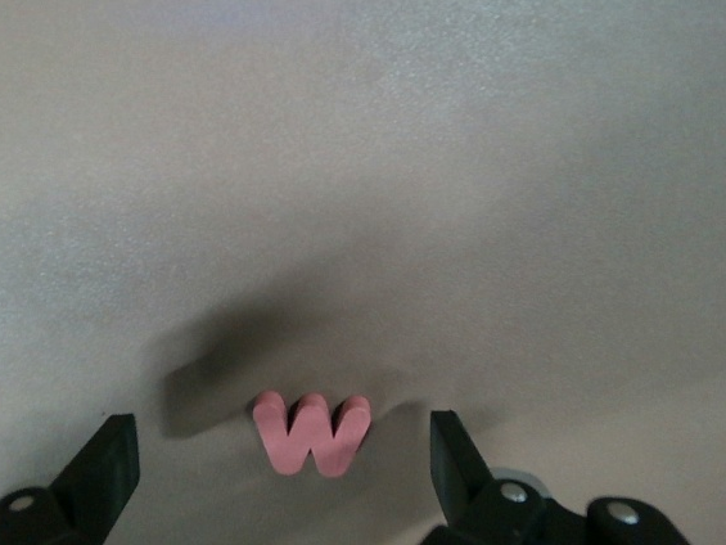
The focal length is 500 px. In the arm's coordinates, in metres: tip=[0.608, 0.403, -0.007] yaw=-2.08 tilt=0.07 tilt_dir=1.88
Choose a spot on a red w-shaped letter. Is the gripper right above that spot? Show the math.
Red w-shaped letter: pixel (287, 445)
Going straight down, the gripper lands at: (284, 419)
Error right in the image ~ 0.001 m
Error up in the image ~ -0.003 m
Image right, in the arm's axes = (cos(yaw), sin(yaw)) = (cos(-2.08), sin(-2.08)) = (-0.487, -0.873)
Image up, in the arm's axes = (-sin(yaw), cos(yaw)) = (0.873, -0.487)
Move = error right * image right + error up * image up = 0.001 * (-0.487, -0.873) + (-0.003) * (0.873, -0.487) = (-0.003, 0.001) m
New position = tip + move = (0.608, 0.403) + (-0.003, 0.001) = (0.605, 0.404) m
Distance to move = sqrt((-0.003)**2 + 0.001**2) = 0.003 m
Lined up (within 0.02 m)? 0.003 < 0.02, so yes
